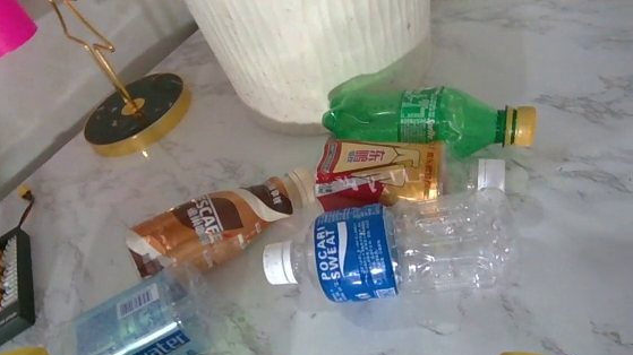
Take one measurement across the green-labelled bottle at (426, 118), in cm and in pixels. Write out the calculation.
Actual size ≈ 16.0 cm
Opposite edges: (331, 103), (533, 135)
Size in the image = √((533 − 331)² + (135 − 103)²) = 205 px
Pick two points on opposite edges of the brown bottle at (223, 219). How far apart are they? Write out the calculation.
Actual size ≈ 5.3 cm
Opposite edges: (212, 194), (239, 252)
Size in the image = √((239 − 212)² + (252 − 194)²) = 64 px
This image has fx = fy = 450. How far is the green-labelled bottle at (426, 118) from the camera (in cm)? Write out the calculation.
Distance from the camera = focal length × actual size / size in the image = 450 × 16.0 / 205 = 35.1 cm
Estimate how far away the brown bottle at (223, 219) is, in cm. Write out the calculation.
Distance from the camera = focal length × actual size / size in the image = 450 × 5.3 / 64 = 37.3 cm
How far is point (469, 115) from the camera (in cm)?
33.5
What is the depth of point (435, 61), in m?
0.473
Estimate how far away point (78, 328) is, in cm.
31.6
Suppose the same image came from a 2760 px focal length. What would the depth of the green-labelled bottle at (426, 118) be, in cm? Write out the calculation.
Distance from the camera = focal length × actual size / size in the image = 2760 × 16.0 / 205 = 215.4 cm
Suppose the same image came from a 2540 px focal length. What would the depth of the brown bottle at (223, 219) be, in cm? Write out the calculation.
Distance from the camera = focal length × actual size / size in the image = 2540 × 5.3 / 64 = 210.3 cm
